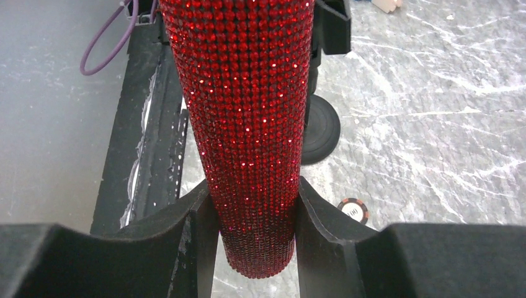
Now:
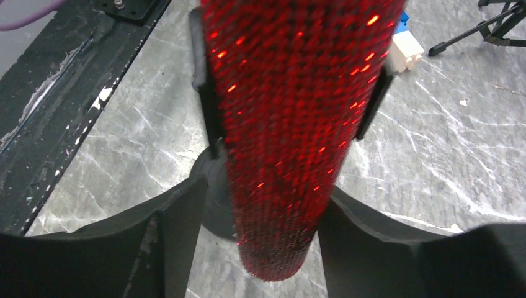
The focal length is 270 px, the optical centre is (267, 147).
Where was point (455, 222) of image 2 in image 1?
[467, 105]
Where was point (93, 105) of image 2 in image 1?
[182, 108]
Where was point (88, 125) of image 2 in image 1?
[185, 122]
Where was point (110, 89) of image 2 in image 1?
hidden
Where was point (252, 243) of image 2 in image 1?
moved
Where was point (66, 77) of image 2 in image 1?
[156, 95]
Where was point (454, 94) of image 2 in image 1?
[440, 13]
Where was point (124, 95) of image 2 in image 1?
hidden
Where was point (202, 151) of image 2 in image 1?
hidden
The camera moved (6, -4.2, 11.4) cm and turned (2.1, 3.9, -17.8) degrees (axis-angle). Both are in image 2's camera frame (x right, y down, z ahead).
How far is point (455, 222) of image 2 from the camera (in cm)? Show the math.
Same point in image 1: (467, 105)
Lens distortion: small
Corrected for the turn = (467, 105) rotated by (-2.1, -3.9, 17.8) degrees = (441, 174)
Shift in y = 174 - 222 = -48 px
Pixels from centre = 174 - 147 = 27 px
Depth = (focal length * move down - pixels from centre * move ahead) / shift = (270 * (-4.2) - 27 * 11.4) / (-48) = (-1134 - 307.8) / (-48) = -1441.8 / (-48) = 30.0 cm
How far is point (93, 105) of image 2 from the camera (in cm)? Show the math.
Same point in image 1: (182, 108)
Lens distortion: small
Corrected for the turn = (182, 108) rotated by (-2.1, -3.9, 17.8) degrees = (177, 90)
Shift in x = 177 - 93 = 84 px
Pixels from centre = 177 - 267 = -90 px
Depth = (focal length * move right - pixels from centre * move ahead) / shift = (270 * 6 - (-90) * 11.4) / 84 = (1620 - (-1026)) / 84 = 2646 / 84 = 31.5 cm
